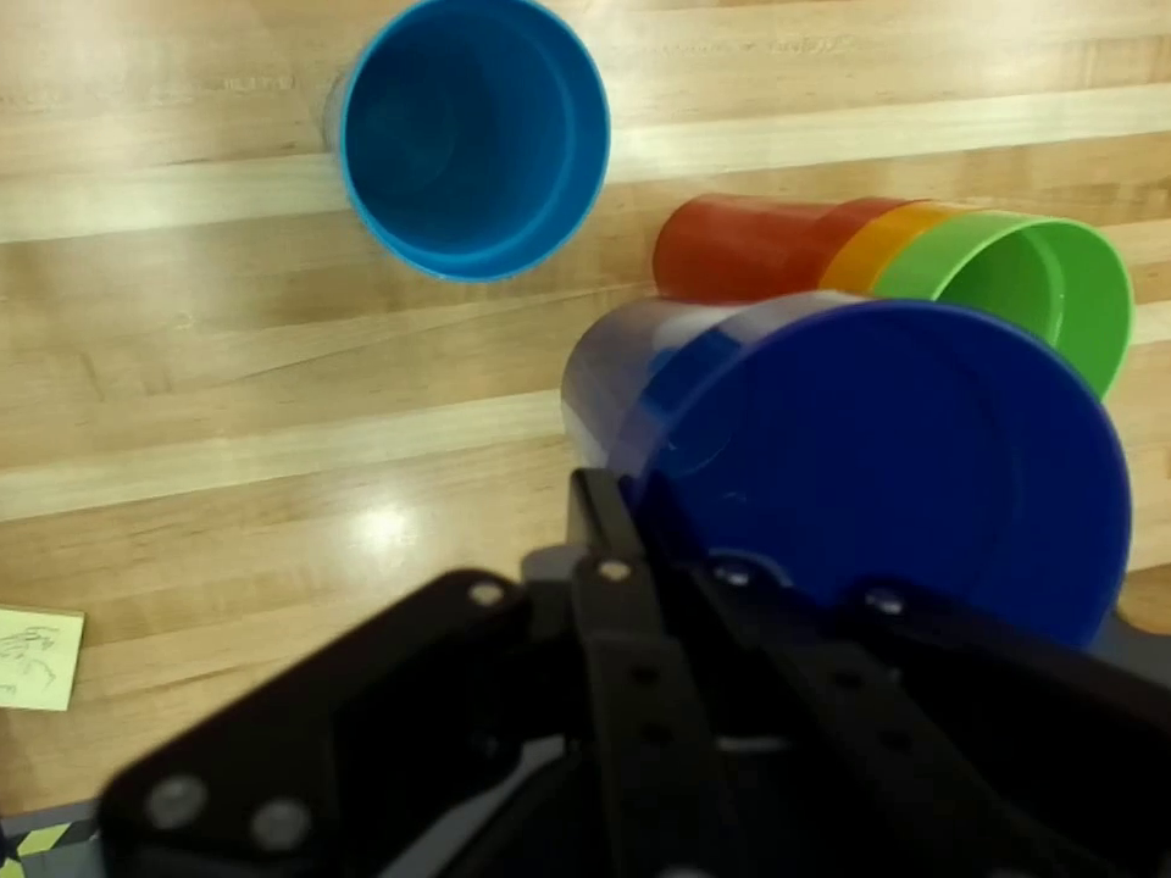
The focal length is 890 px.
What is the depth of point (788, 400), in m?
0.234
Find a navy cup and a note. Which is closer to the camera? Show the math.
Navy cup: pixel (886, 453), depth ≈ 20.6 cm
Note: pixel (22, 656), depth ≈ 44.9 cm
Depths: 20.6 < 44.9
Answer: navy cup
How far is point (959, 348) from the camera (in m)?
0.173
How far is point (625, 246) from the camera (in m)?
0.467
